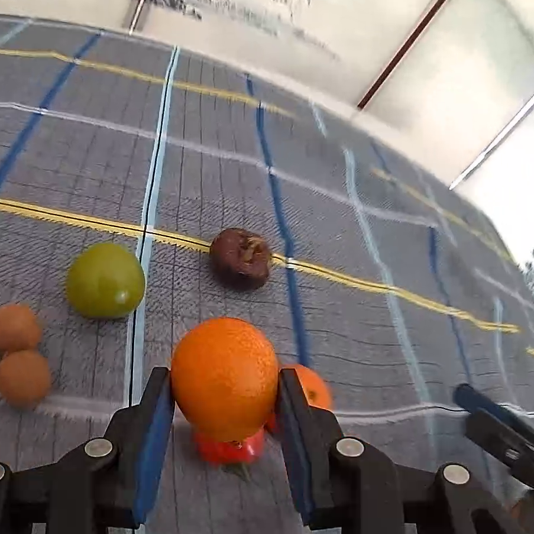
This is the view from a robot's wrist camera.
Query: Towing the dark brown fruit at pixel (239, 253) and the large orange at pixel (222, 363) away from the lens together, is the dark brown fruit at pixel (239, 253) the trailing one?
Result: No
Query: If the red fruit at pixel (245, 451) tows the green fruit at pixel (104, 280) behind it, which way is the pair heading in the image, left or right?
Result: Right
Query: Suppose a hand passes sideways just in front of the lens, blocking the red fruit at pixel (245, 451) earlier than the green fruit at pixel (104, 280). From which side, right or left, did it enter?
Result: Right
